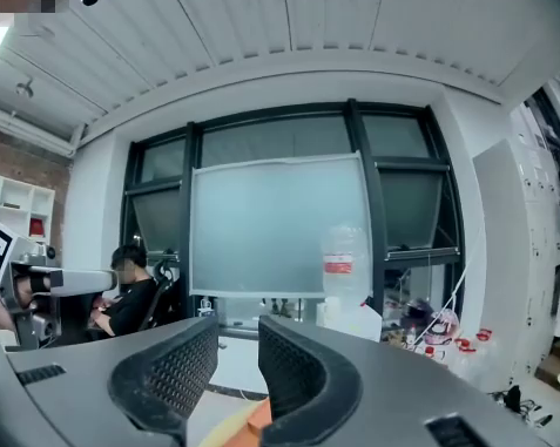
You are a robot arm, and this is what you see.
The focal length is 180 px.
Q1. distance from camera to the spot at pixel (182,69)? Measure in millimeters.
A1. 1241mm

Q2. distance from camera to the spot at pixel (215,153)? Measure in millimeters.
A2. 1771mm

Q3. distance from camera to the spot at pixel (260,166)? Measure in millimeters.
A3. 1632mm

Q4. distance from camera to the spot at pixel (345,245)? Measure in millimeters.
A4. 921mm

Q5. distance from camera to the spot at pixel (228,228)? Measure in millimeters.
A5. 1567mm

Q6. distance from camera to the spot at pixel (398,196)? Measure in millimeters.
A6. 1598mm

